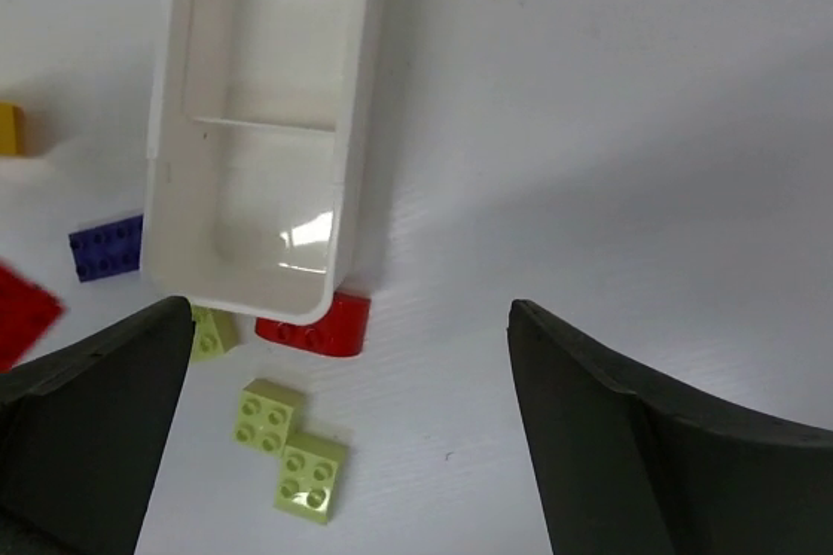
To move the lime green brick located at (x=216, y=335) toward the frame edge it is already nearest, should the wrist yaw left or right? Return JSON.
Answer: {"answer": "right"}
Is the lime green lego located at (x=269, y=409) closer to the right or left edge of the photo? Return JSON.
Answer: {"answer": "left"}
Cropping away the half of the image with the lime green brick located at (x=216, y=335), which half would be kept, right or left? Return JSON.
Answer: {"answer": "right"}
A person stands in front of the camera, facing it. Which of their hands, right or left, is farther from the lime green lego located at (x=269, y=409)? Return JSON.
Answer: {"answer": "left"}
